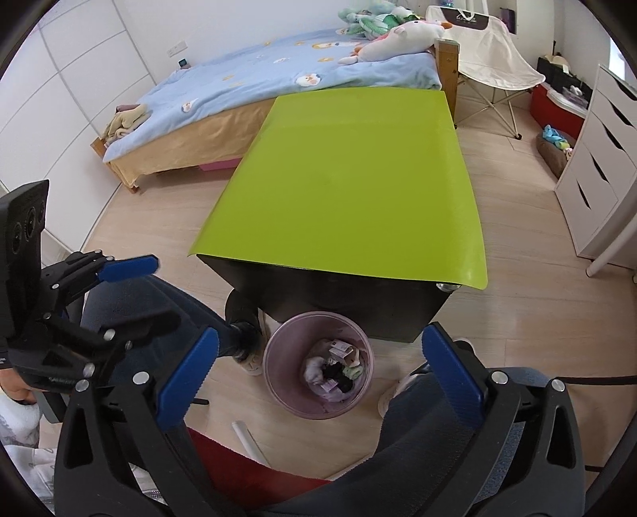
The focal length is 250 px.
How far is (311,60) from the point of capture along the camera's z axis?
0.794m

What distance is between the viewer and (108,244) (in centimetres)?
117.6

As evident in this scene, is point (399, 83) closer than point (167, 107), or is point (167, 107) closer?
point (399, 83)

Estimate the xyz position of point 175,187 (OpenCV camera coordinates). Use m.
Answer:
(-0.847, -0.415, 1.235)

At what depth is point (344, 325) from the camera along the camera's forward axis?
1.526 ft

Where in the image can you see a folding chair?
[490,56]

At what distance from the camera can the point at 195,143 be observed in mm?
901

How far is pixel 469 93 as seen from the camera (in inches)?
44.89

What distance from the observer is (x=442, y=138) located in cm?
40.4

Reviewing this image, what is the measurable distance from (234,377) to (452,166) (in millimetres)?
754

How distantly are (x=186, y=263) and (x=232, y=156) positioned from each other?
493 millimetres

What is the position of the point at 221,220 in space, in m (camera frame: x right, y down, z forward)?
(-0.169, -0.065, 0.401)

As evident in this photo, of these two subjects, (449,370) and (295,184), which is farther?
(295,184)

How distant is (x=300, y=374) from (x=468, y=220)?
1.682 feet

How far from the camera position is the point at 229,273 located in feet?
1.358

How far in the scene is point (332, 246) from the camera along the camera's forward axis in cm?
32.5

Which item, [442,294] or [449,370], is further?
[442,294]

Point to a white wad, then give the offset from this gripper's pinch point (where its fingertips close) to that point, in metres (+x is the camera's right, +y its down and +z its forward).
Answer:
(315,370), offset (-0.009, 0.238, 0.426)

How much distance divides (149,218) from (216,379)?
1.043 metres

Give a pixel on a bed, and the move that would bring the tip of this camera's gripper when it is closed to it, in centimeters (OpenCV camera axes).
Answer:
(279,64), offset (-18.3, -94.1, 74.0)
